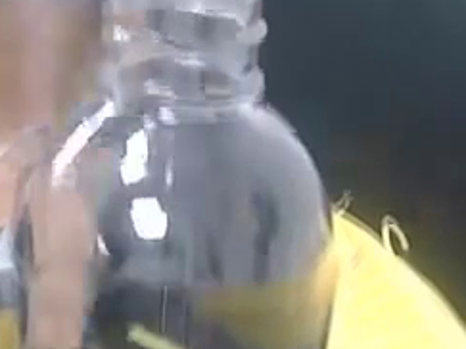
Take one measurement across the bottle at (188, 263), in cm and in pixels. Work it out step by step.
True size ≈ 4.0 cm
Opposite edges: (17, 259), (331, 267)
Size in the image = √((331 - 17)² + (267 - 259)²) = 314 px
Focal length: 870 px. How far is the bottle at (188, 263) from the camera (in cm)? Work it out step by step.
Depth = focal length · true size / size in the image = 870 · 4.0 / 314 = 11.1 cm
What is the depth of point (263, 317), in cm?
10.3
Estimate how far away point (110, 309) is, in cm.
10.3
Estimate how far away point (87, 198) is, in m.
0.10
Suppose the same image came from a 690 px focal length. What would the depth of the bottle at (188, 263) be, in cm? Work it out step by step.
Depth = focal length · true size / size in the image = 690 · 4.0 / 314 = 8.8 cm
